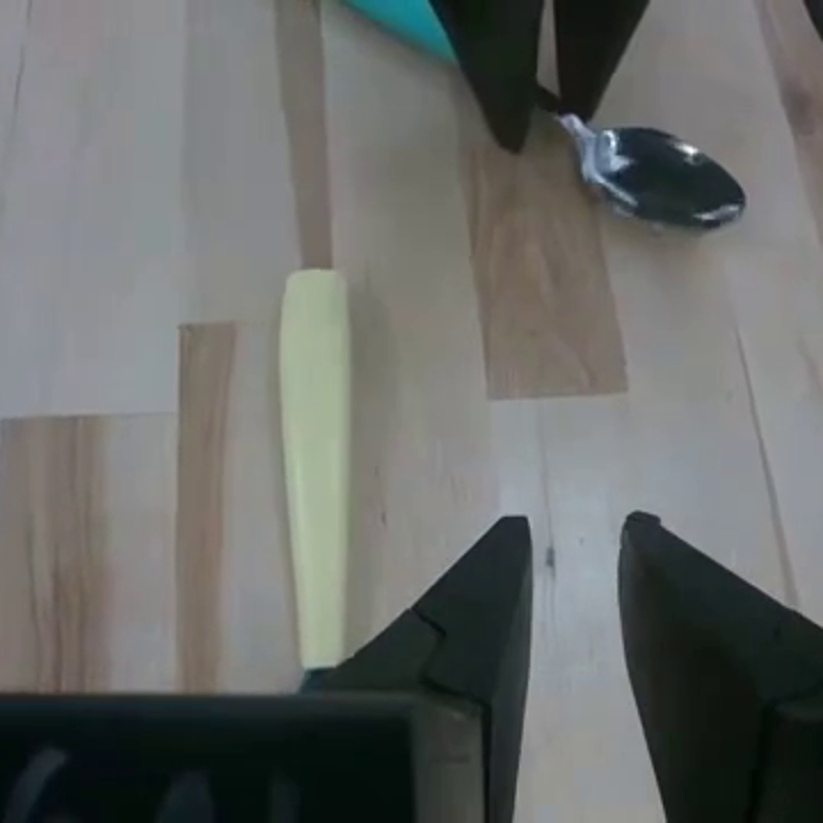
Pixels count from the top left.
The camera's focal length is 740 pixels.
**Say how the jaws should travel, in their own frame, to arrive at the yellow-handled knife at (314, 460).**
left 0.061 meters, down 0.025 meters, forward 0.085 meters

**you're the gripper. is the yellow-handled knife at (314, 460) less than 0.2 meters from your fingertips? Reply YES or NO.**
YES

